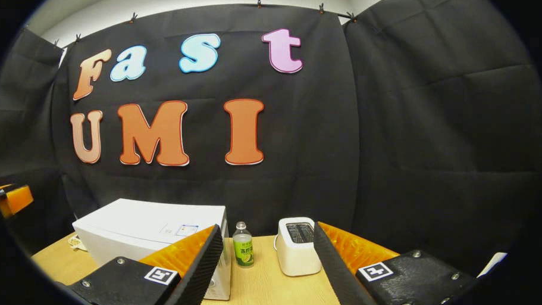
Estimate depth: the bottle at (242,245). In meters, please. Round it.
0.51 meters

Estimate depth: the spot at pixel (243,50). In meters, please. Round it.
0.75 meters

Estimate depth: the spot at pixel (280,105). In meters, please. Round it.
0.82 meters

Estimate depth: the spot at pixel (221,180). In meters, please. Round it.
0.80 meters

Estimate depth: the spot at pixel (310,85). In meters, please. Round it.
0.83 meters

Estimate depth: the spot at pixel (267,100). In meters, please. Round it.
0.80 meters

